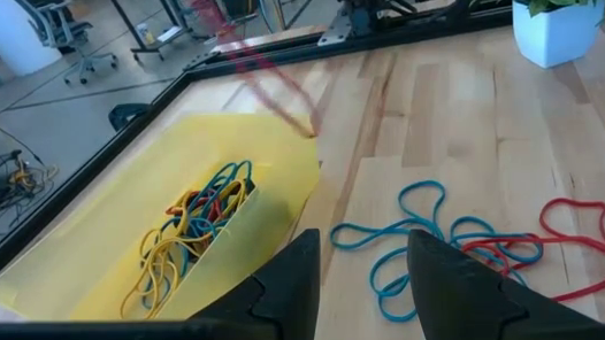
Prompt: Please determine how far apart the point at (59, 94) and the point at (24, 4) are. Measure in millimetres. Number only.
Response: 853

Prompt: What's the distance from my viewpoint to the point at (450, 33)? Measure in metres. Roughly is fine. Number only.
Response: 0.55

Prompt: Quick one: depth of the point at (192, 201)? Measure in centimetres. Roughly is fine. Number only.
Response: 39

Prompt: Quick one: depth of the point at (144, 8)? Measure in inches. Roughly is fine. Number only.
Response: 168

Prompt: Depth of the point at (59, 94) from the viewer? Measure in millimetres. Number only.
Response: 4001

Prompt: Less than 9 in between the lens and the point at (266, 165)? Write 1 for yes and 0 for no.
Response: 0

